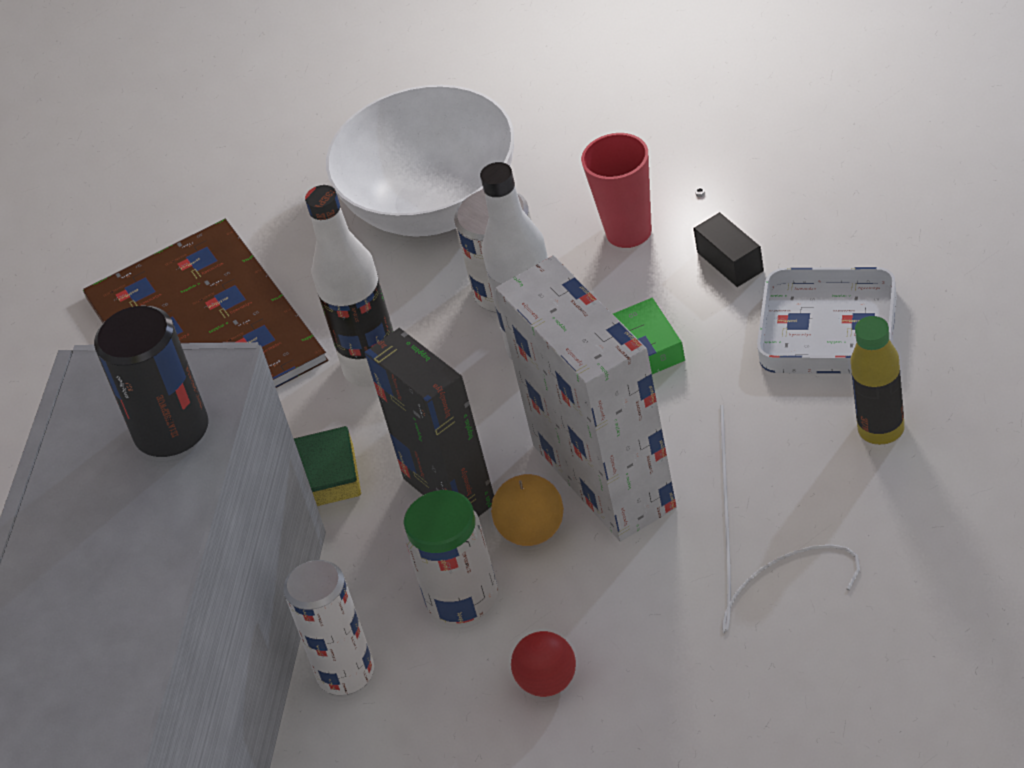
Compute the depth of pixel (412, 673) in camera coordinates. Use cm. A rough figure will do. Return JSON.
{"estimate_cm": 226}
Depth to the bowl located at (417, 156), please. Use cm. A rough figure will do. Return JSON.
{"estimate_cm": 271}
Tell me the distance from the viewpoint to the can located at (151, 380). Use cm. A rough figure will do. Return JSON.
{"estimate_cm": 206}
